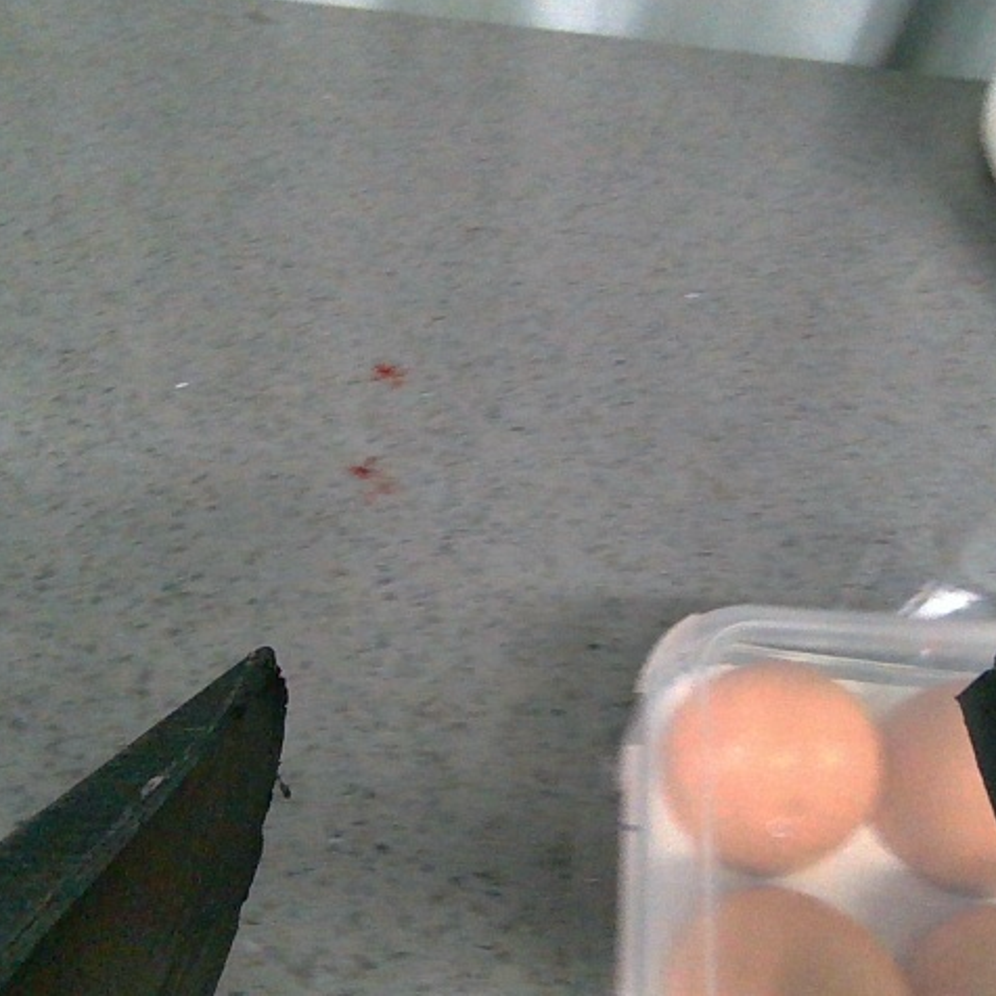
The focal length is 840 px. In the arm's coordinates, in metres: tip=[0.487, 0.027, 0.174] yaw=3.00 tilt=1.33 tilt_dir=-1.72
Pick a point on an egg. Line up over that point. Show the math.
Egg: pixel (771, 750)
Where the gripper would land: (557, 972)
Gap right in the picture ≈ 0.036 m
Gap up in the picture ≈ 0.020 m
Picture right, in the arm's axes = (cos(yaw), sin(yaw)) = (cos(3.00), sin(3.00)) = (-0.990, 0.141)
Picture up, in the arm's axes = (-sin(yaw), cos(yaw)) = (-0.141, -0.990)
Move = gap right × picture right + gap up × picture up = 0.036 × (-0.990, 0.141) + 0.020 × (-0.141, -0.990) = (-0.038, -0.015) m
Target = tip + move = (0.487, 0.027) + (-0.038, -0.015) = (0.449, 0.012) m
Distance to move = √((-0.038)² + (-0.015)²) = 0.041 m
Lined up to begin with (within 0.02 m)? 0.041 ≥ 0.02, so no
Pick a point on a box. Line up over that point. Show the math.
Box: pixel (854, 886)
Where the gripper would land: (557, 972)
Gap right in the picture ≈ 0.053 m
Gap up in the picture ≈ 0.005 m
Picture right, in the arm's axes = (cos(yaw), sin(yaw)) = (cos(3.00), sin(3.00)) = (-0.990, 0.141)
Picture up, in the arm's axes = (-sin(yaw), cos(yaw)) = (-0.141, -0.990)
Move = gap right × picture right + gap up × picture up = 0.053 × (-0.990, 0.141) + 0.005 × (-0.141, -0.990) = (-0.053, 0.003) m
Target = tip + move = (0.487, 0.027) + (-0.053, 0.003) = (0.434, 0.030) m
Distance to move = √((-0.053)² + 0.003²) = 0.053 m
Lined up to begin with (within 0.02 m)? 0.053 ≥ 0.02, so no
